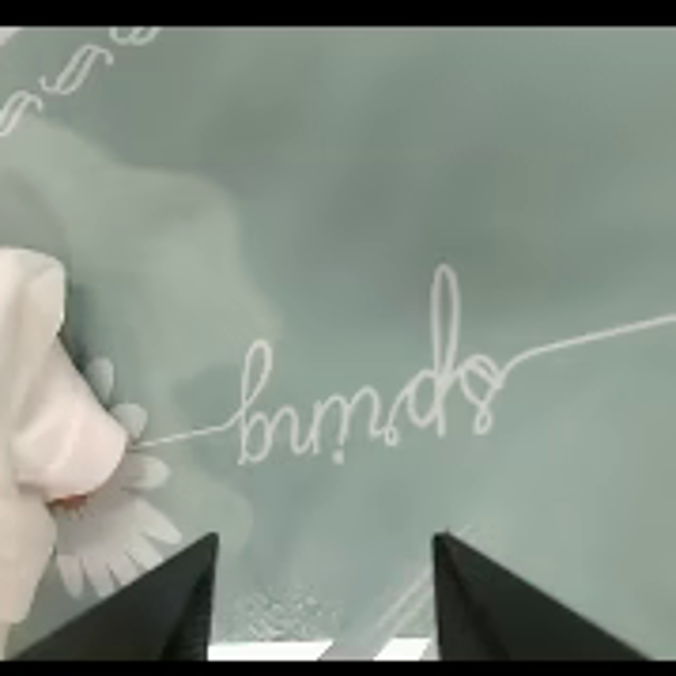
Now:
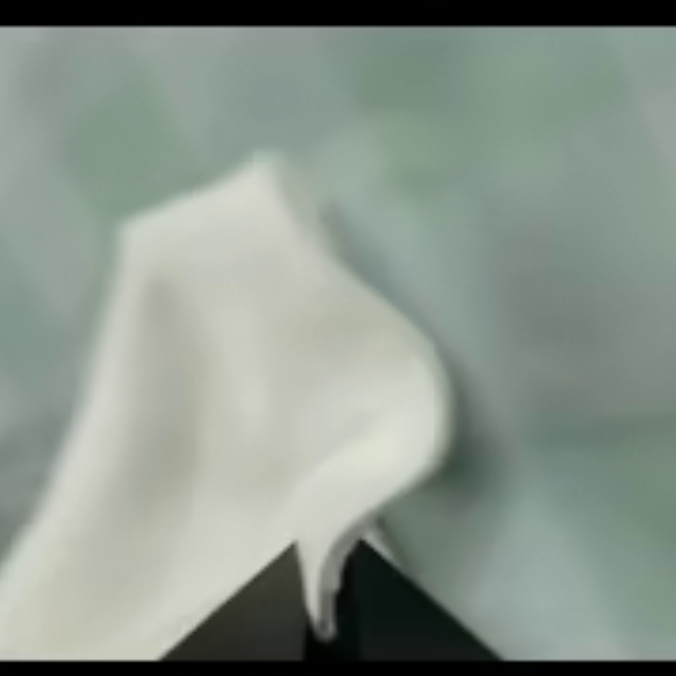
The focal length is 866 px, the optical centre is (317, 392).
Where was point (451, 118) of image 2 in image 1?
out of view
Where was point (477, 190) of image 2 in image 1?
out of view
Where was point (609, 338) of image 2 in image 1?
out of view
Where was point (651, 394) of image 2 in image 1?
out of view
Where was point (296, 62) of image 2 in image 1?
out of view
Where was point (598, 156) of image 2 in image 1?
out of view
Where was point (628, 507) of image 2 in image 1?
out of view
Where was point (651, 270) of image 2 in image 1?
out of view
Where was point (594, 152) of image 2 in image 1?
out of view
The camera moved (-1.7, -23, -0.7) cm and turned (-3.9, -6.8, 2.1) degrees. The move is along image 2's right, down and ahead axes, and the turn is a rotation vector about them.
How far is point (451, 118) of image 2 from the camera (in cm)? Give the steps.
In image 1: out of view, so can't triangulate
Depth ≈ 13.0 cm
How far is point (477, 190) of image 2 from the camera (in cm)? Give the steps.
In image 1: out of view, so can't triangulate
Depth ≈ 13.3 cm
